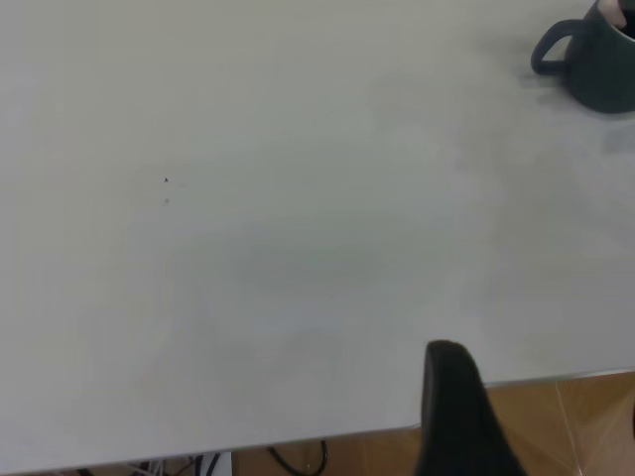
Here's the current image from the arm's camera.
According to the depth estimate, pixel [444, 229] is 53.3 centimeters from the camera.
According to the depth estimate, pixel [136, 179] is 56.0 centimeters from the camera.
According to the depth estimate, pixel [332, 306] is 50.6 centimeters from the camera.
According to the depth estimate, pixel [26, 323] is 50.6 centimeters from the camera.
